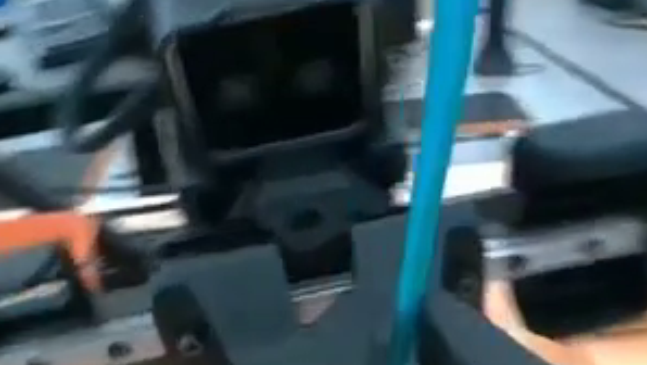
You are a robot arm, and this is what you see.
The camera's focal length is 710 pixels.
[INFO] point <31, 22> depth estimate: 42 in.
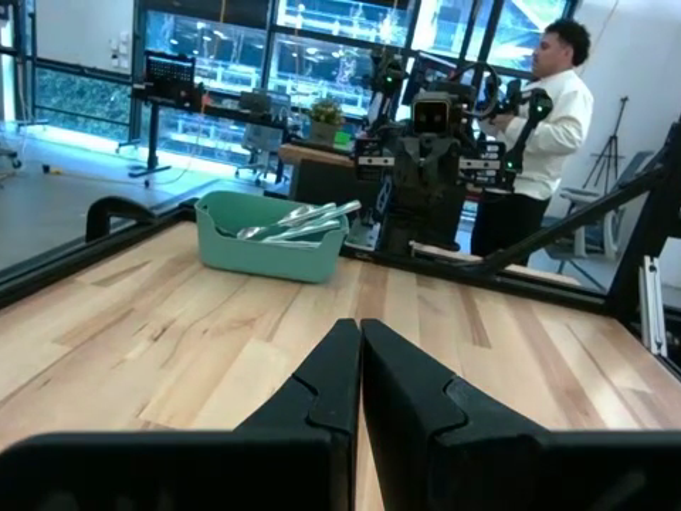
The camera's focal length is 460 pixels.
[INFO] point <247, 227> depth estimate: 27 in.
